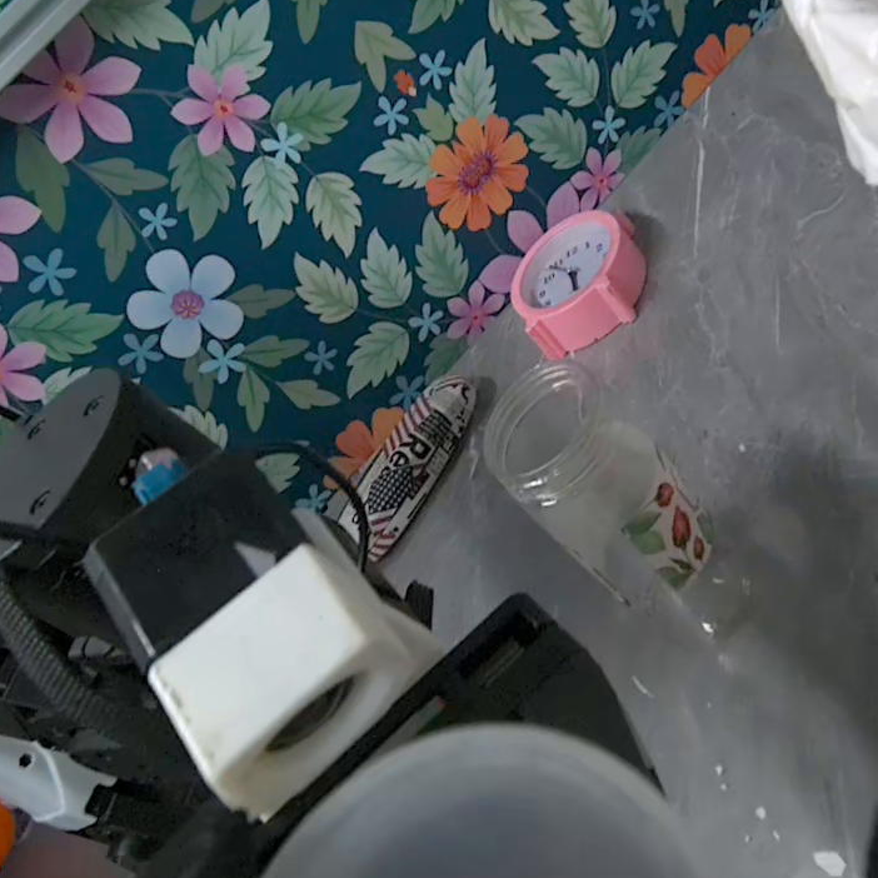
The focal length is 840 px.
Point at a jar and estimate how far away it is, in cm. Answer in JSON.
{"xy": [585, 470], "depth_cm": 37.2}
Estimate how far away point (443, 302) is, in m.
0.807
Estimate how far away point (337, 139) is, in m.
0.706
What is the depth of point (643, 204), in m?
0.733
